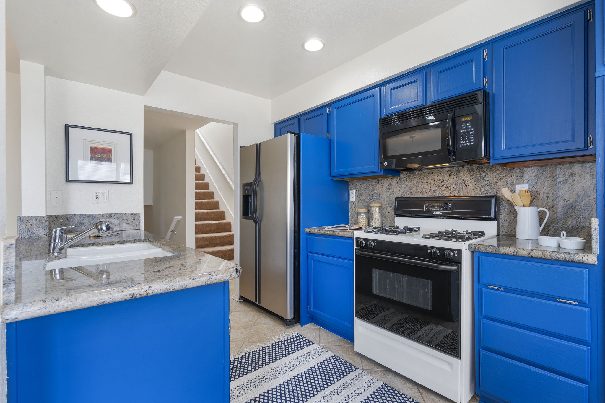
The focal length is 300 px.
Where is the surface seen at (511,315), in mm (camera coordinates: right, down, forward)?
(1058, 578, 1495)

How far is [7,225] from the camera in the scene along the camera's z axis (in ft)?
8.04

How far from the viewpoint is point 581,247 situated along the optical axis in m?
1.40

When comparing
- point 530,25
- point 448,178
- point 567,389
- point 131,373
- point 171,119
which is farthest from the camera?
point 171,119

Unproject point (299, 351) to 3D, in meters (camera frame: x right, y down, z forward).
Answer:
(-0.02, 1.15, 2.26)

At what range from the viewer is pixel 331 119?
2.96m

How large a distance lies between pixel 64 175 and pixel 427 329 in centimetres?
280

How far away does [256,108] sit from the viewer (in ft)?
11.9

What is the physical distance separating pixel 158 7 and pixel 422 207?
7.11 ft

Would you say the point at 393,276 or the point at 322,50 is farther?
the point at 322,50

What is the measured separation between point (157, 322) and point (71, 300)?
31cm

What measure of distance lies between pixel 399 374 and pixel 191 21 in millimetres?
2448

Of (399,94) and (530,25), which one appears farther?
(399,94)

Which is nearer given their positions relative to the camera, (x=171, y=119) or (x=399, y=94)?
(x=399, y=94)

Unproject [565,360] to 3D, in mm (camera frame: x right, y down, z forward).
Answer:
(1198, 722, 1347)

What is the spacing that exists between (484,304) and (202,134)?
20.4 ft

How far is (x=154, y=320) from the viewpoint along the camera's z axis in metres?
0.96

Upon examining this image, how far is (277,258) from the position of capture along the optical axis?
278 cm

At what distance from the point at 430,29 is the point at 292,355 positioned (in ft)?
8.51

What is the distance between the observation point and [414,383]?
1.85 metres

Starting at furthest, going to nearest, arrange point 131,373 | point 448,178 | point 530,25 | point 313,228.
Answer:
point 313,228
point 448,178
point 530,25
point 131,373

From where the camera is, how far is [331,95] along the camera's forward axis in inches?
116

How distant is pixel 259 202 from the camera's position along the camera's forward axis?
297 cm
